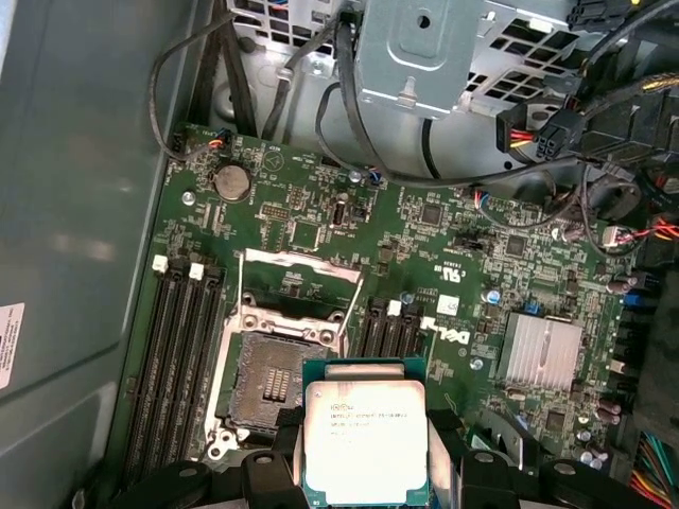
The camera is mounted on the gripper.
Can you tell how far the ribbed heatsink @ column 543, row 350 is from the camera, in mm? 260 mm
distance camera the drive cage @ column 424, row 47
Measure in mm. 177 mm
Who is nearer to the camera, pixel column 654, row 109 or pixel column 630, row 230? pixel column 654, row 109
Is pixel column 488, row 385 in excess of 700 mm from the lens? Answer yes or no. no
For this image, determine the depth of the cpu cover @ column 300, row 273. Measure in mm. 255 mm
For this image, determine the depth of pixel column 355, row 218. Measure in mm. 257 mm
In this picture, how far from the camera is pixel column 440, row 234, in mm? 263 mm
